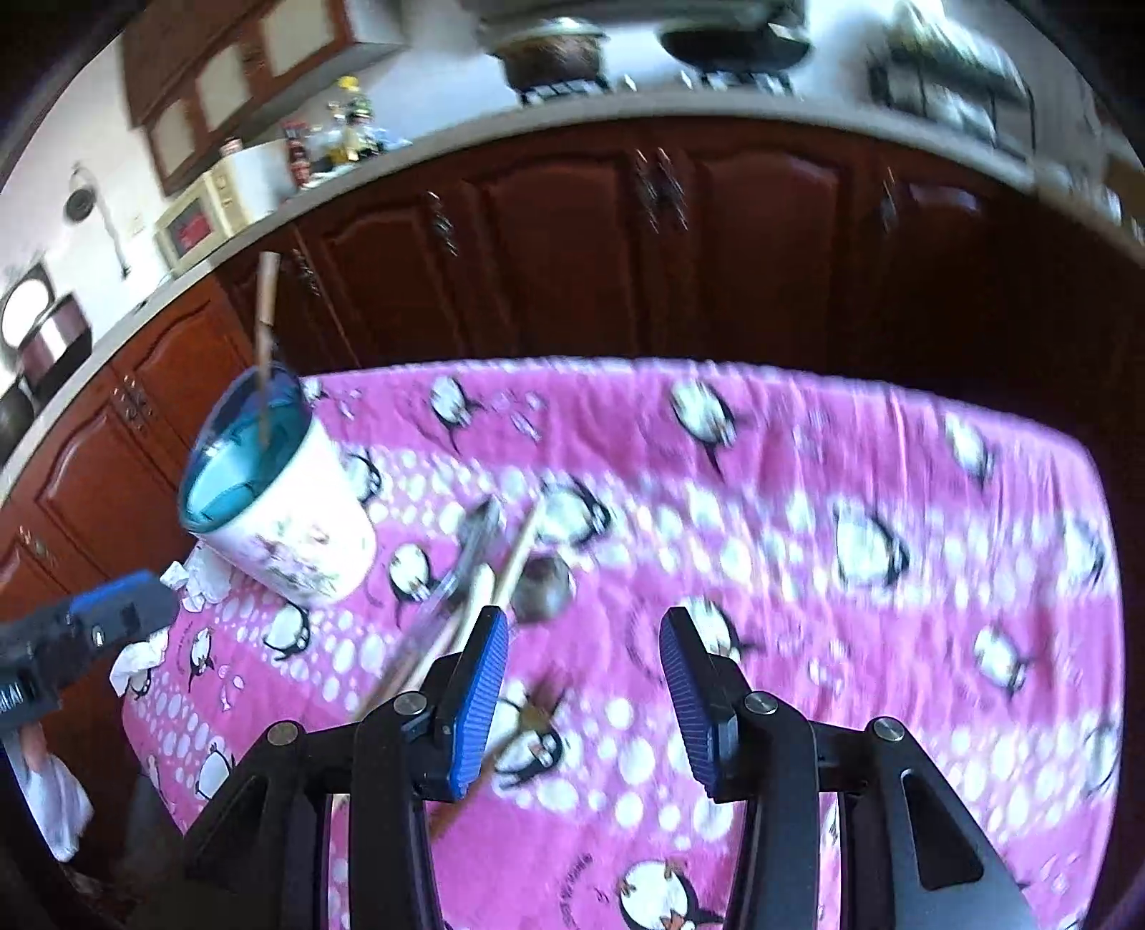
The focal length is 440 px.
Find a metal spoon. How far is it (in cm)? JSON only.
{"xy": [546, 586], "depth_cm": 24.2}
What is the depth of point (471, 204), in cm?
68.0
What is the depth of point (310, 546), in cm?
24.0
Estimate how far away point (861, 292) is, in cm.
64.8
